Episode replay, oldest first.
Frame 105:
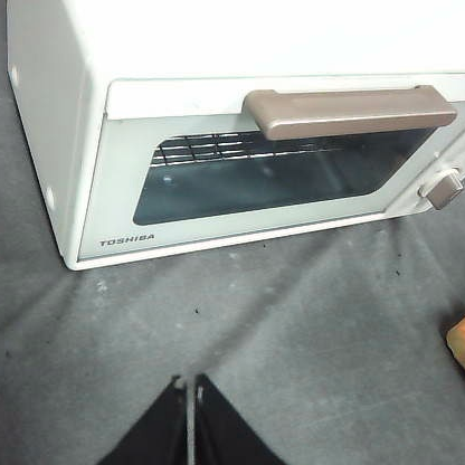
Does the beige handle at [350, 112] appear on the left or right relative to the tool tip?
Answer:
Going by the photo, right.
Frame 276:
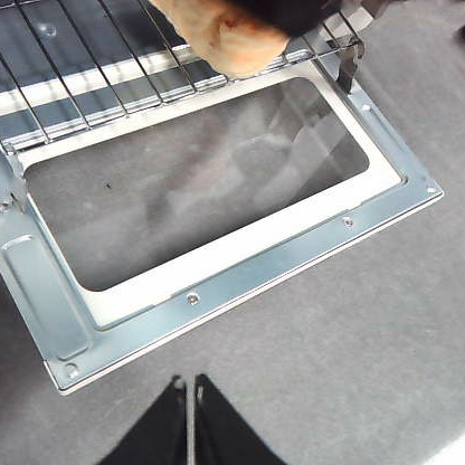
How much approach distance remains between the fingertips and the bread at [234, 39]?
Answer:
The bread at [234, 39]: 13.4 cm.
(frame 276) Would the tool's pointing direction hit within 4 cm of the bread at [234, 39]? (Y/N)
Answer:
N
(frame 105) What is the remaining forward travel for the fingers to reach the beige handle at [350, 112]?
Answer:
17.3 cm along the approach axis.
